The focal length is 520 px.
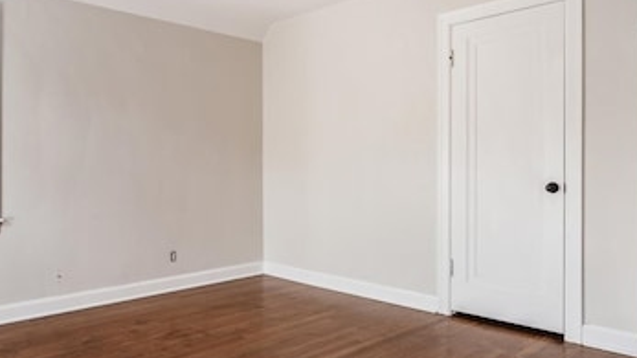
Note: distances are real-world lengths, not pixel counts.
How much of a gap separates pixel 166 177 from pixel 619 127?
3381 mm

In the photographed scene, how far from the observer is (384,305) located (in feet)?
13.8

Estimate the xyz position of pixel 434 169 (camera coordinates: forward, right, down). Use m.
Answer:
(4.06, 0.85, -0.07)

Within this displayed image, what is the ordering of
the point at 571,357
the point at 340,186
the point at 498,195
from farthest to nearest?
the point at 340,186 → the point at 498,195 → the point at 571,357

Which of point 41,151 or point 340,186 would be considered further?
point 340,186

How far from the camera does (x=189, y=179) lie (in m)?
4.74

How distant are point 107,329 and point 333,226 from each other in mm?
2141

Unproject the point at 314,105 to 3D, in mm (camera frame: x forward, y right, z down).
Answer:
(4905, -58, -684)

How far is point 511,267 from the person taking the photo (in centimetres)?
368

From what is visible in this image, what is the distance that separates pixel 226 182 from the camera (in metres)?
5.05

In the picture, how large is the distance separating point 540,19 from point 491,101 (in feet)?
1.92

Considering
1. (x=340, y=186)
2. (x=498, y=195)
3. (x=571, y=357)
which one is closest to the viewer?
(x=571, y=357)

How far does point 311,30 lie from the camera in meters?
4.90

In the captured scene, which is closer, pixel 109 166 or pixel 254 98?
pixel 109 166

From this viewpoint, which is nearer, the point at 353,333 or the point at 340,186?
the point at 353,333

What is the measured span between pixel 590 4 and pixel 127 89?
336 centimetres

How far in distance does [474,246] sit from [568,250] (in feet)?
2.04

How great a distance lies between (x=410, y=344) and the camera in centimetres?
328

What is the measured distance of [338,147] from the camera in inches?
186

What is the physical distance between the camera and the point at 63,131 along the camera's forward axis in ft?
12.7

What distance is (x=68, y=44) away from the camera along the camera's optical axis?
3888 millimetres

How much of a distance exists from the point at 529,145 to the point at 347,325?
170 cm

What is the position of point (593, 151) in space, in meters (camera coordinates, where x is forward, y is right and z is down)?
(3.31, 1.62, -0.16)
